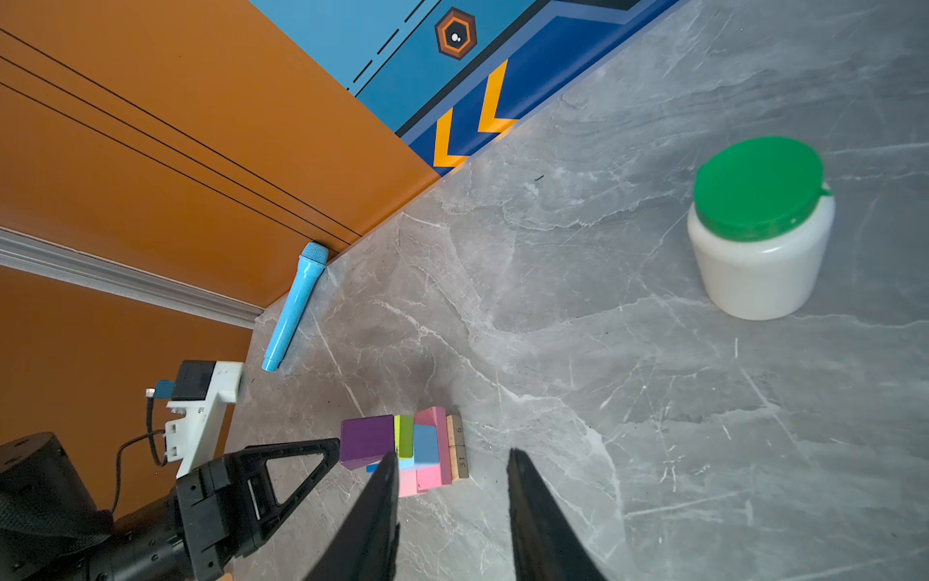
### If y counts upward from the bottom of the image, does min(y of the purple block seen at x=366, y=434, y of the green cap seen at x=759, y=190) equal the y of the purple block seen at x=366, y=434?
yes

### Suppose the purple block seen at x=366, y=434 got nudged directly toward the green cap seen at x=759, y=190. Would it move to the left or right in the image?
right

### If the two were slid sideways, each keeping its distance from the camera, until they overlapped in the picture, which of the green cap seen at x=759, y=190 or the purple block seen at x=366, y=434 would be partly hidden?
the purple block

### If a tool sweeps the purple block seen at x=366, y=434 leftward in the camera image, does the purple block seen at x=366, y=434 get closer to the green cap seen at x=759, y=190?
no

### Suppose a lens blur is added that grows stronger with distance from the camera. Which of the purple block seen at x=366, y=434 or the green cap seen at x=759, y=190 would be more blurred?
the purple block

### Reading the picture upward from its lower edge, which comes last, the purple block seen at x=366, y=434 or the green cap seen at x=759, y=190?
the green cap

